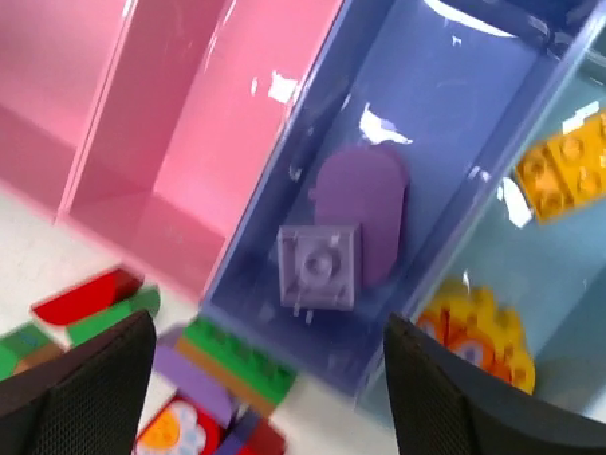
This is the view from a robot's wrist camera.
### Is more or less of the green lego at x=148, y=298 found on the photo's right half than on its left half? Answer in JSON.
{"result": "less"}

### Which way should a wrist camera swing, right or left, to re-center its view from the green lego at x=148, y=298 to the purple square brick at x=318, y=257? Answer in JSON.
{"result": "right"}

